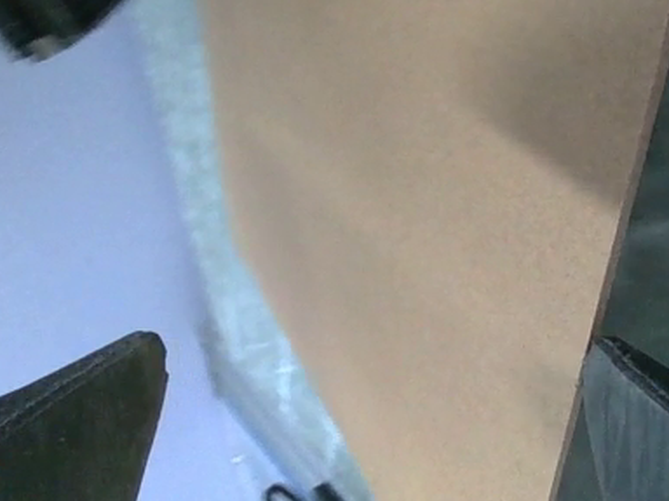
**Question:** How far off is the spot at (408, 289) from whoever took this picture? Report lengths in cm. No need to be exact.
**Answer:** ~24 cm

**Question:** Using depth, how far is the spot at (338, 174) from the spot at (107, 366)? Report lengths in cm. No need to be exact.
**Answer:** ~16 cm

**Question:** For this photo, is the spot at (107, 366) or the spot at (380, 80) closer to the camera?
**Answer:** The spot at (107, 366)

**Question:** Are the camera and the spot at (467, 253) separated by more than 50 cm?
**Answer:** Nope

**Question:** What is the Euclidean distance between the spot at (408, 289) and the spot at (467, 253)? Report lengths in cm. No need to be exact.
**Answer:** ~5 cm

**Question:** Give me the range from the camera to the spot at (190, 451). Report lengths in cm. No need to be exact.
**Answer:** ~70 cm

